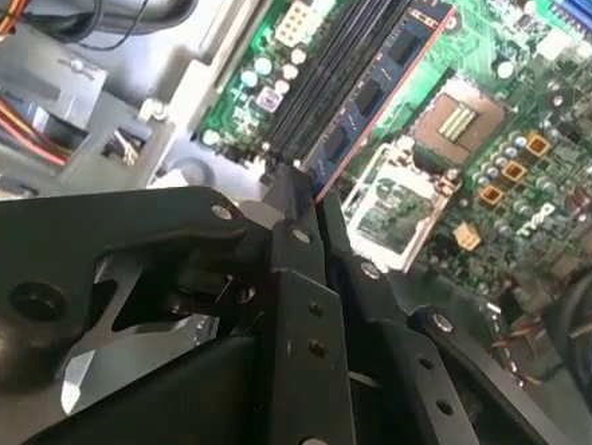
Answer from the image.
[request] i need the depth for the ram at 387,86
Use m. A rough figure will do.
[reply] 0.14 m
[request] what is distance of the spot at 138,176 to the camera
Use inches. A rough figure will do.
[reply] 9 in
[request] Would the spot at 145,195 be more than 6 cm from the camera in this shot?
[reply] Yes
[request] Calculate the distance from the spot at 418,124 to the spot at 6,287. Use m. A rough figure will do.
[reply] 0.25 m
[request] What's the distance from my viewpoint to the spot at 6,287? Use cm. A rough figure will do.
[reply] 7 cm
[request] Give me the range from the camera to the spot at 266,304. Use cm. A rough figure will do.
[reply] 9 cm
